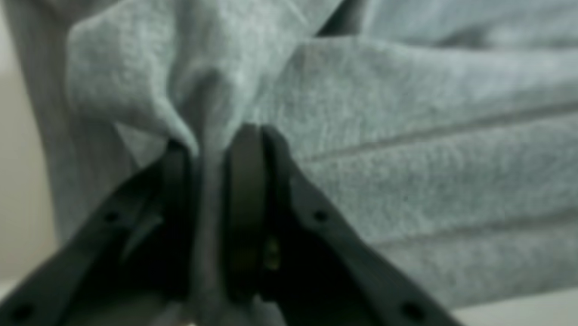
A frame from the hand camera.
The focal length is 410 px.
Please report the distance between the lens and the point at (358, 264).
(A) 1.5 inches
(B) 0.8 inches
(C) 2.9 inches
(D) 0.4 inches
C

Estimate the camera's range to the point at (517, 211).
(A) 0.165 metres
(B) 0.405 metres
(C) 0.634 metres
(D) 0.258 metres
A

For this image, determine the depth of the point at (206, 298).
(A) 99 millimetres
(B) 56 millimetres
A

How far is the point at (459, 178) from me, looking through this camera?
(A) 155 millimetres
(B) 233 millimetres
A

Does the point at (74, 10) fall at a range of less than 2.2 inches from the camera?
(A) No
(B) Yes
A

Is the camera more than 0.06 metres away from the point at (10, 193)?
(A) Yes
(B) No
A

